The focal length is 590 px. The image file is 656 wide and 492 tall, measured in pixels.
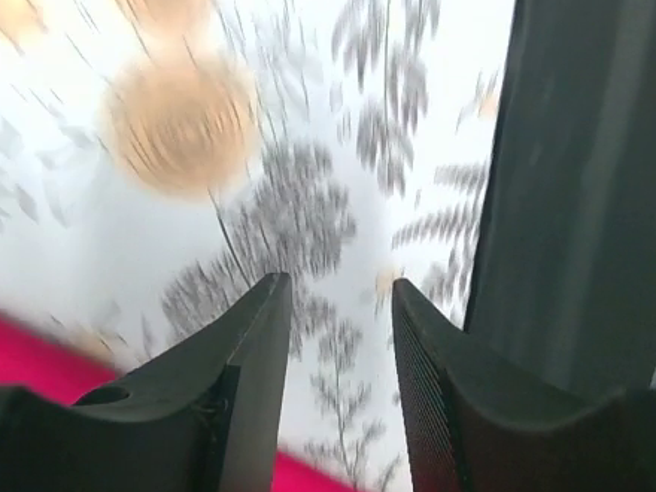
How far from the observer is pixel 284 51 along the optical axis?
0.171 meters

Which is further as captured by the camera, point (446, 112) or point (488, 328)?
point (488, 328)

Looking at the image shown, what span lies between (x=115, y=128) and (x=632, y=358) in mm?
265

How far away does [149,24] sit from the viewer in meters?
0.155

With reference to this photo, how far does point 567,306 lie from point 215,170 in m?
0.170

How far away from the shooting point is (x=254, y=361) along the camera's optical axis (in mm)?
93

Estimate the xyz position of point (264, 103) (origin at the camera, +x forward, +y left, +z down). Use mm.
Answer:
(175, 19, -43)

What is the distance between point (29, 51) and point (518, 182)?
0.553 ft

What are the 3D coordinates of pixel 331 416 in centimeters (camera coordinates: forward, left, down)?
(23.4, -0.2, 6.7)

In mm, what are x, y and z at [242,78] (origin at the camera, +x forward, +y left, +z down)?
(170, 25, -49)

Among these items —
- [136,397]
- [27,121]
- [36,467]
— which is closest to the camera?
[36,467]

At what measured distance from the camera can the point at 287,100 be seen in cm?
17.7

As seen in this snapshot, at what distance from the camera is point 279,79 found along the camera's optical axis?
17.4cm

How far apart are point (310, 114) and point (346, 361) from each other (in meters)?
0.097

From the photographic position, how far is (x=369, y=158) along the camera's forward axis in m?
0.195

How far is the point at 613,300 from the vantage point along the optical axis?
10.58 inches

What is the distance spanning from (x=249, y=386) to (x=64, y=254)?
4.27 inches

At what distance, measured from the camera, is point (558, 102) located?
21.4 cm

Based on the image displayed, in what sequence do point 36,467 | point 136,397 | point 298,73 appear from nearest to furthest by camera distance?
point 36,467 → point 136,397 → point 298,73

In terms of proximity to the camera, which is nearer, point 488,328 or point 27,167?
point 27,167

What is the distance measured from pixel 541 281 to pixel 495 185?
2.15 inches

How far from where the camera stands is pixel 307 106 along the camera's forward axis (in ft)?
0.590

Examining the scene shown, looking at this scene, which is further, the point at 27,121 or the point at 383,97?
the point at 383,97
